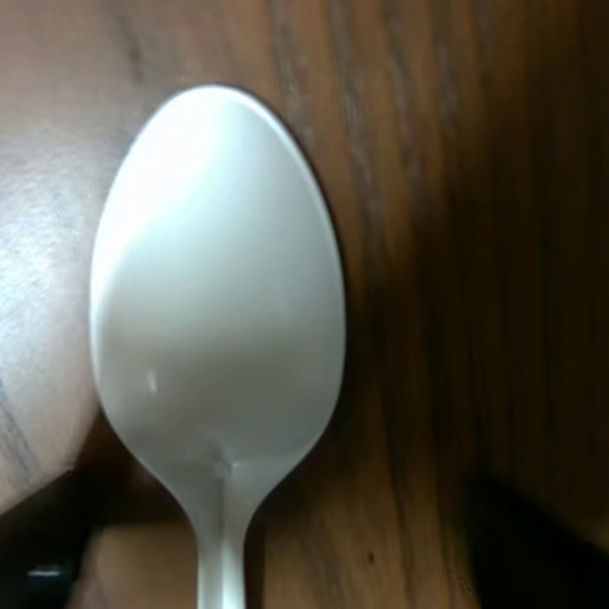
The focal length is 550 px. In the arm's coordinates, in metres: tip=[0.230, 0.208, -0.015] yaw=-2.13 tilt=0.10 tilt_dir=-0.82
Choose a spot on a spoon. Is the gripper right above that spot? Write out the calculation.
Spoon: at (219, 285)
Spot straight below the gripper: (265, 499)
Gap right in the picture ≈ -0.007 m
Gap up in the picture ≈ 0.040 m
Picture right, in the arm's axes = (cos(yaw), sin(yaw)) = (cos(-2.13), sin(-2.13)) = (-0.531, -0.848)
Picture up, in the arm's axes = (-sin(yaw), cos(yaw)) = (0.848, -0.531)
Move = gap right * picture right + gap up * picture up = -0.007 * (-0.531, -0.848) + 0.040 * (0.848, -0.531) = (0.038, -0.015) m
Goal = tip + move = (0.230, 0.208) + (0.038, -0.015) = (0.268, 0.193) m
Length of the move = sqrt(0.038^2 + (-0.015)^2) = 0.041 m
Lined up (within 0.02 m)? 0.041 >= 0.02, so no
